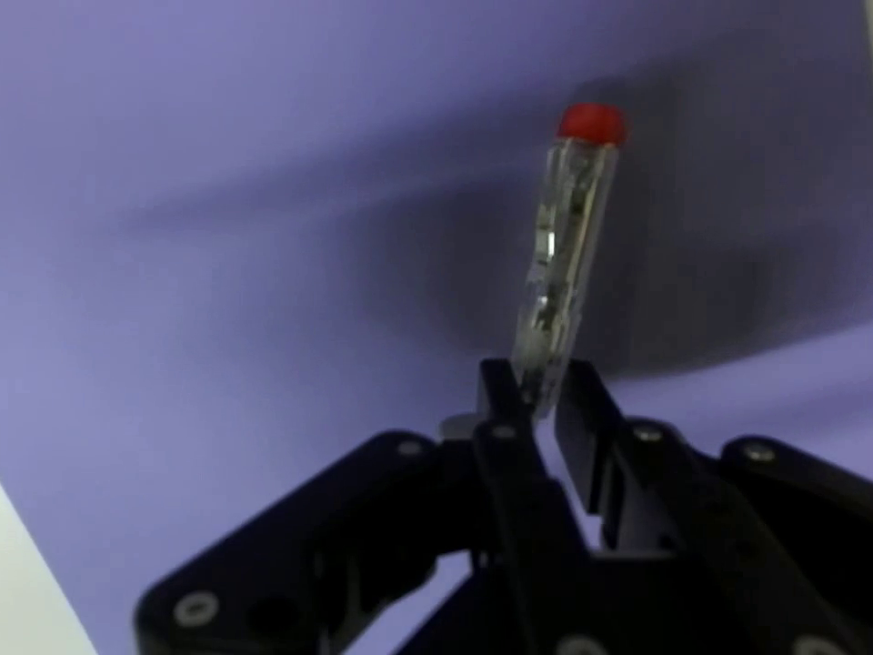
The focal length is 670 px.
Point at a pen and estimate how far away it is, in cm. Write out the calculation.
Location: (565, 245)
Opposite edges: (532, 253), (592, 268)
Span in the image = sqrt((592 - 532)**2 + (268 - 253)**2) = 62 px
True span ~ 1.5 cm
Depth = focal length * true span / span in the image = 670 * 1.5 / 62 = 16.2 cm
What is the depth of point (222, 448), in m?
0.194
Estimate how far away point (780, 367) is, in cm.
18.6
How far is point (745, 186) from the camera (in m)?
0.173
